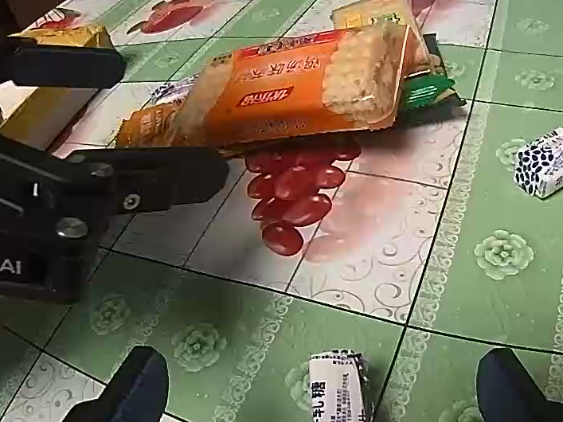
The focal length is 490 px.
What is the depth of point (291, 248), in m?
0.20
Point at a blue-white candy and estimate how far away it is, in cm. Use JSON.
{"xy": [553, 160], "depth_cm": 18.3}
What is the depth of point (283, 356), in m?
0.17
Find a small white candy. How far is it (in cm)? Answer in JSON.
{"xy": [341, 412], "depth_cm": 12.8}
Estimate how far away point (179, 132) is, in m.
0.23
